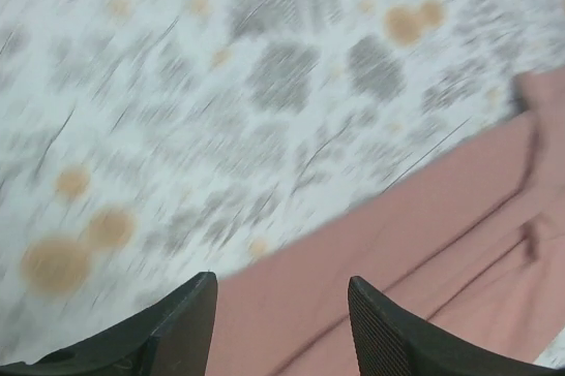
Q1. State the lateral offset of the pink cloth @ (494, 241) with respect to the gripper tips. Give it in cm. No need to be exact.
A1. Right by 21 centimetres.

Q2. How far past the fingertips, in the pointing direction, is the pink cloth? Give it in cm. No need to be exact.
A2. 17 centimetres.

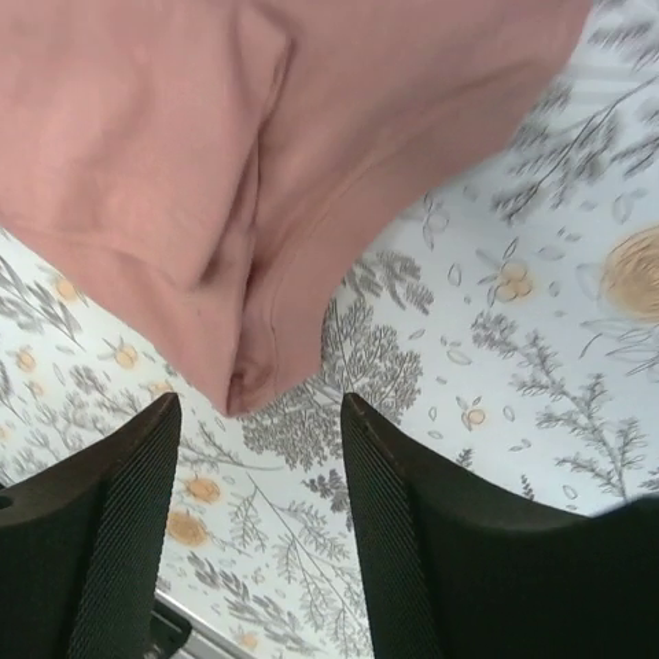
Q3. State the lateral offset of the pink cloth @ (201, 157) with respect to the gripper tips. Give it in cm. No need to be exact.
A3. Left by 2 centimetres.

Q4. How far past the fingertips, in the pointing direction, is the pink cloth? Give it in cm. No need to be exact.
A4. 10 centimetres.

